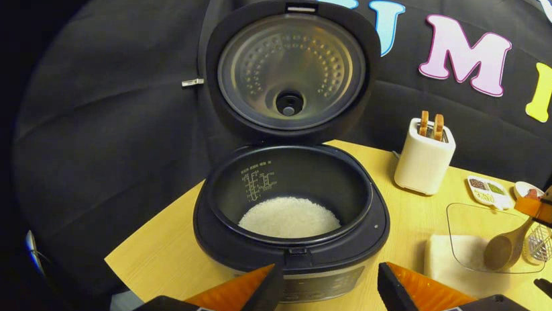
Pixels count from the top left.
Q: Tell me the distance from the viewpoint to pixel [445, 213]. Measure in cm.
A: Roughly 37.1 cm from the viewpoint.
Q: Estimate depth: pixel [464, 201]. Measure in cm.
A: It's roughly 39.4 cm from the lens.
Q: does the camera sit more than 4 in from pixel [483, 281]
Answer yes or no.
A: Yes
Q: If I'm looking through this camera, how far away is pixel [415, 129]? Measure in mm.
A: Approximately 453 mm.
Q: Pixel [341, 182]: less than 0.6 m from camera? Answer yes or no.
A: Yes
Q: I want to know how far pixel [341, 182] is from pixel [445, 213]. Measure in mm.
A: 314 mm
